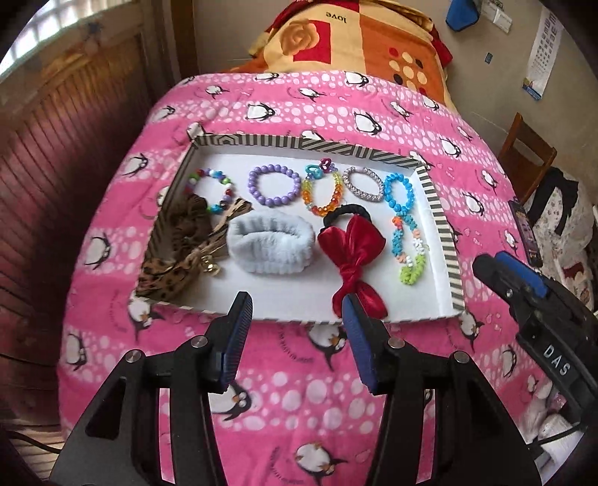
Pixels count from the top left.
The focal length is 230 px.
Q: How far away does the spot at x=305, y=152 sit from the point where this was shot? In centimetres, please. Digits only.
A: 29.7
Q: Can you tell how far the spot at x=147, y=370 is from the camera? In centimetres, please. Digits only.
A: 6.3
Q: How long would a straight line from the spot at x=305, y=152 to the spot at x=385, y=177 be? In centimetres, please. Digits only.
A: 12.1
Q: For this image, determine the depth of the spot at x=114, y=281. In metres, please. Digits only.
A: 0.202
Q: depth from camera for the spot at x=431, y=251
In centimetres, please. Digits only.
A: 25.8
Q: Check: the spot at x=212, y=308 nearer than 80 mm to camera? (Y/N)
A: N
